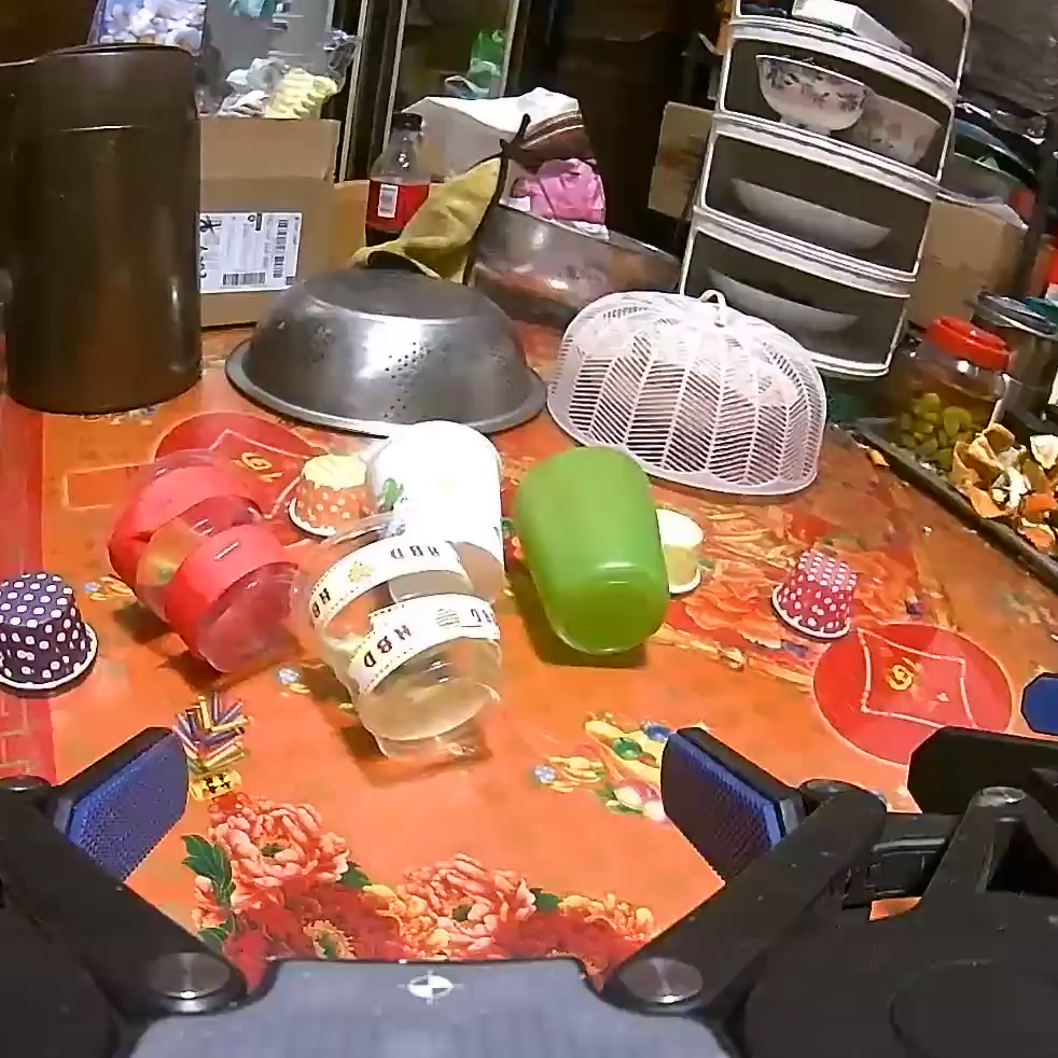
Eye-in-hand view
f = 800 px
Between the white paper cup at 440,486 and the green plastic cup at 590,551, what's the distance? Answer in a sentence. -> Measured in 3D, the distance from the white paper cup at 440,486 to the green plastic cup at 590,551 is 7.4 cm.
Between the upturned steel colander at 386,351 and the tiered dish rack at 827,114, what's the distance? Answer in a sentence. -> Measured in 3D, the distance from the upturned steel colander at 386,351 to the tiered dish rack at 827,114 is 44.2 cm.
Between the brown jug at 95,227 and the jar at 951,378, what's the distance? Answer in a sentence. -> Measured in 3D, the distance from the brown jug at 95,227 to the jar at 951,378 is 70.1 cm.
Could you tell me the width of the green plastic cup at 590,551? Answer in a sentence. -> A gripper closing on the green plastic cup at 590,551 needs an opening of about 6.4 cm.
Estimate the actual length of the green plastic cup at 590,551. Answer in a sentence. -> The length of the green plastic cup at 590,551 is about 10.2 cm.
